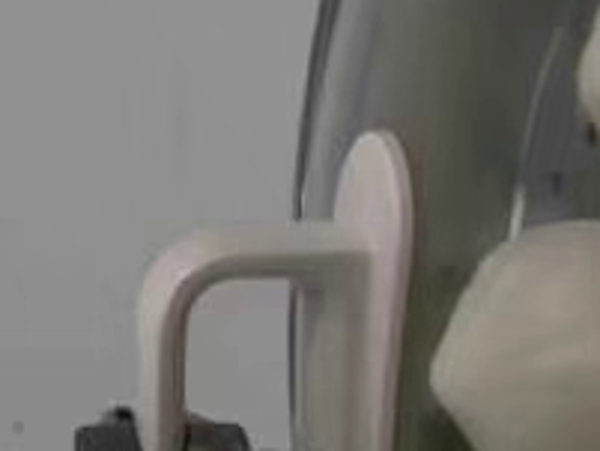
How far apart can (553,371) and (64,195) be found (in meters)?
0.292

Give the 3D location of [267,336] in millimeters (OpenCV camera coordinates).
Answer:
(-19, 57, 518)

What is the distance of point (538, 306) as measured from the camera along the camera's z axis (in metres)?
0.255

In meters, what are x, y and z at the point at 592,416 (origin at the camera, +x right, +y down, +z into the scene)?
(0.065, 0.044, 0.245)

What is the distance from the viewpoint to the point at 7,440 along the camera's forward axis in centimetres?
49.4

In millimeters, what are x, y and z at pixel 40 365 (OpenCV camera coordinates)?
(-133, 72, 490)

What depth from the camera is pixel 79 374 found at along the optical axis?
0.496 m

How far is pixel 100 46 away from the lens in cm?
46.7

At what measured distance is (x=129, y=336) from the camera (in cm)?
49.8

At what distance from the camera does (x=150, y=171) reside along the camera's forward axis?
1.589ft

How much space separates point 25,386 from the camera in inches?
19.32

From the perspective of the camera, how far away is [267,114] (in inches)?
19.25

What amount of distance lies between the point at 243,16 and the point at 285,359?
0.582 ft

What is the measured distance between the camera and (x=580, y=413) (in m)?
0.246
